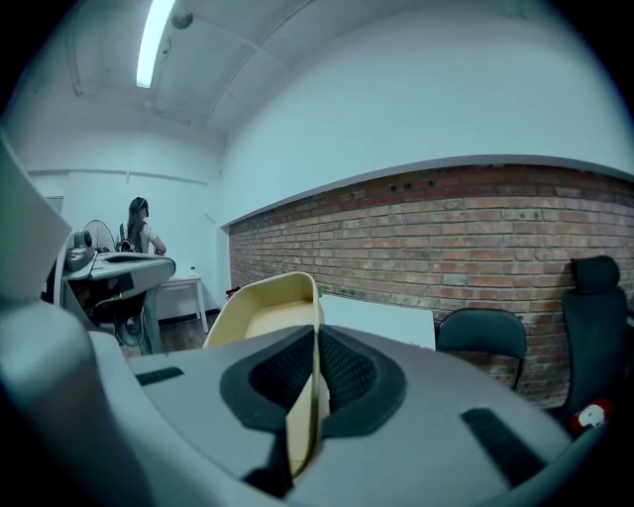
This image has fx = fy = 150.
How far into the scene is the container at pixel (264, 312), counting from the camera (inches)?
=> About 6.7 inches
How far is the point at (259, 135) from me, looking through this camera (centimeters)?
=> About 128.3 centimeters
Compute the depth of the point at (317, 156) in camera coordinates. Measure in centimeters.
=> About 82.2 centimeters
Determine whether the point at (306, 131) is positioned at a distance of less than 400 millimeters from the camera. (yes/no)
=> No
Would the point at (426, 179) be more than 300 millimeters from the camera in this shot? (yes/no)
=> Yes
